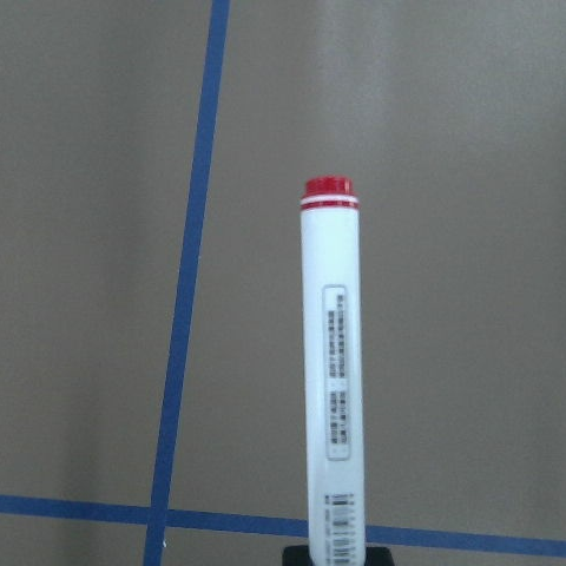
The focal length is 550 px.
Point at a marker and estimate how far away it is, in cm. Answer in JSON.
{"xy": [329, 201], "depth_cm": 13.5}
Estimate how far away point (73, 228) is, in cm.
30.8
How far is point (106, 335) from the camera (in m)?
0.309
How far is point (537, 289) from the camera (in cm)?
33.3
